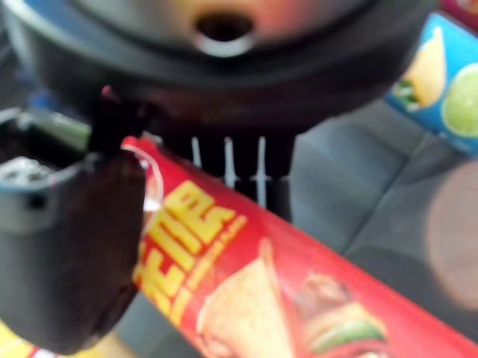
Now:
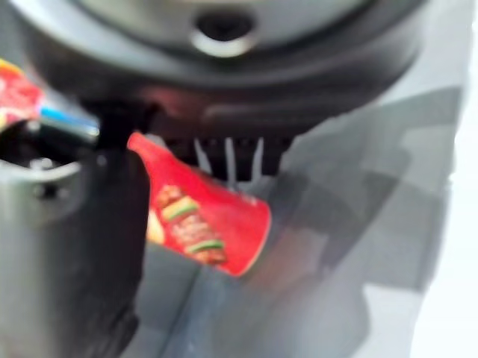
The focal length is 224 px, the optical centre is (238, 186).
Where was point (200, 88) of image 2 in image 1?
on the gripper
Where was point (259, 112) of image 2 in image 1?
on the gripper
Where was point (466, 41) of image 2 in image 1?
out of view
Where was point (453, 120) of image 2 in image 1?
out of view
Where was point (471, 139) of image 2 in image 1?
out of view
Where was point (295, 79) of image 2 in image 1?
on the gripper
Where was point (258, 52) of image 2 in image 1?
on the gripper
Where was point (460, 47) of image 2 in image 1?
out of view
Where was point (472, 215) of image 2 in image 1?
out of view
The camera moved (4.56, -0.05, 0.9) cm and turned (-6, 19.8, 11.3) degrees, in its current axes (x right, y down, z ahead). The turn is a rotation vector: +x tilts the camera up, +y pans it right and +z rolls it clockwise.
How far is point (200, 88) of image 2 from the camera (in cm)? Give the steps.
In image 1: it moves with the camera, so can't triangulate
Estimated depth ~ 5.3 cm
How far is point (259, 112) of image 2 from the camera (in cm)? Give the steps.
In image 1: it moves with the camera, so can't triangulate
Estimated depth ~ 6.2 cm
